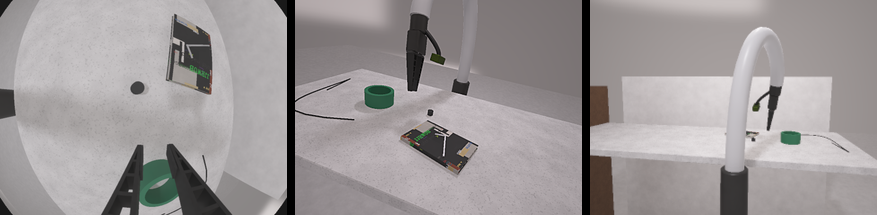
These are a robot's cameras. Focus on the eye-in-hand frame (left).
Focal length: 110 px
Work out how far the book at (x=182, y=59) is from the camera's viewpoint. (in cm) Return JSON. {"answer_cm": 17.6}
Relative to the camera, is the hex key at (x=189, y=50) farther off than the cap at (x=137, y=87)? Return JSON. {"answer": true}
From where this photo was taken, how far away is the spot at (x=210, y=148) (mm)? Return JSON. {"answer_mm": 234}
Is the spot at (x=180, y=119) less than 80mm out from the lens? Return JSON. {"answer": false}
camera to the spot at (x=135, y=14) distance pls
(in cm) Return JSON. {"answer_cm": 15.6}
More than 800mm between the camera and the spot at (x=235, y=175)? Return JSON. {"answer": false}
